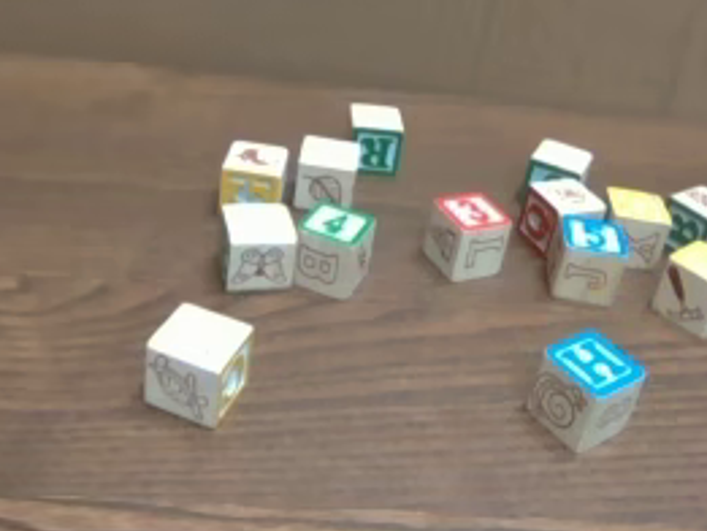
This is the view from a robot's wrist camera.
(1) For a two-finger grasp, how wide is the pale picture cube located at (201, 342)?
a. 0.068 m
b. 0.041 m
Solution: b. 0.041 m
